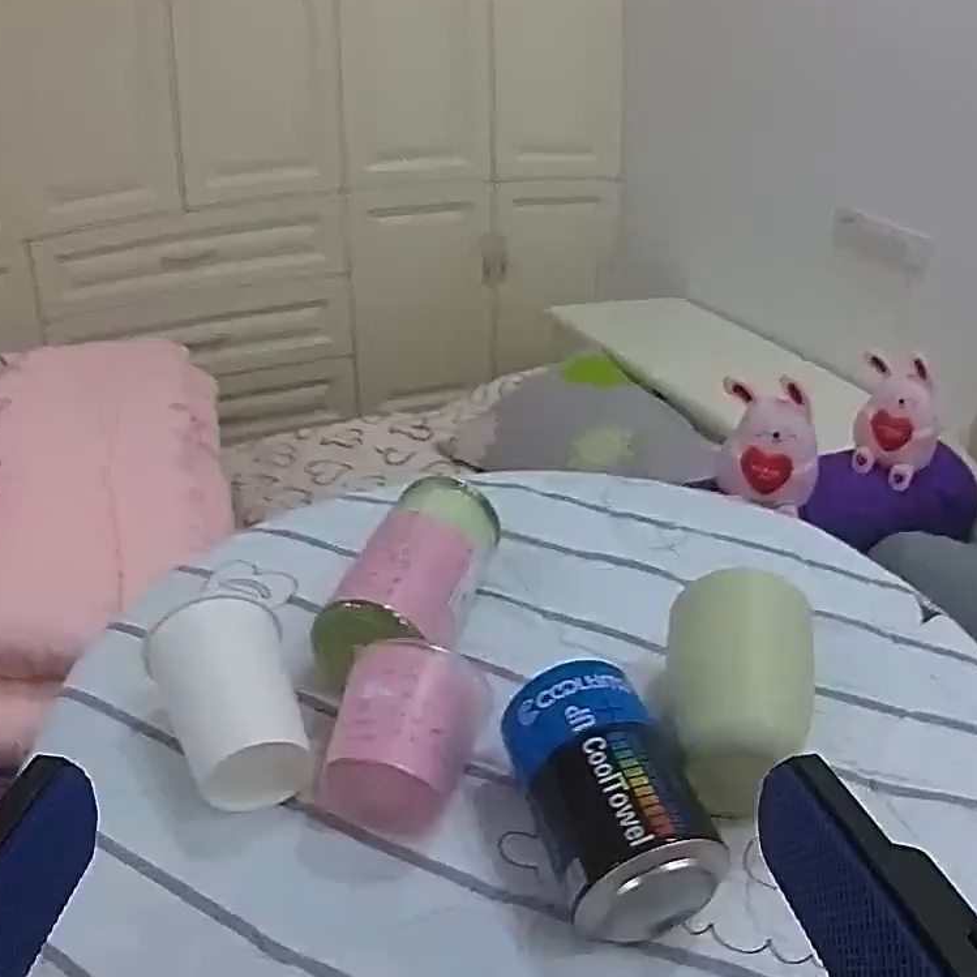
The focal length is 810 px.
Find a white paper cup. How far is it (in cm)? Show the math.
Location: (218, 671)
Endpoints: (199, 597), (256, 809)
Size in the image = √((256 − 199)² + (809 − 597)²) = 220 px
Actual size ≈ 10.2 cm
Distance from the camera = focal length × actual size / size in the image = 810 × 10.2 / 220 = 37.6 cm
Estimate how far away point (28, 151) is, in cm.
155.3
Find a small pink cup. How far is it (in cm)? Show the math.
Location: (414, 711)
Endpoints: (375, 828), (435, 647)
Size in the image = √((435 − 375)² + (828 − 647)²) = 191 px
Actual size ≈ 8.5 cm
Distance from the camera = focal length × actual size / size in the image = 810 × 8.5 / 191 = 36.0 cm
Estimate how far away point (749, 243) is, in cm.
161.1
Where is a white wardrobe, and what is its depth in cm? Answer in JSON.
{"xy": [204, 11], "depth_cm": 152.3}
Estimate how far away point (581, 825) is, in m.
0.280
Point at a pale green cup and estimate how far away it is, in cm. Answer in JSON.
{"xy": [740, 652], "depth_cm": 33.8}
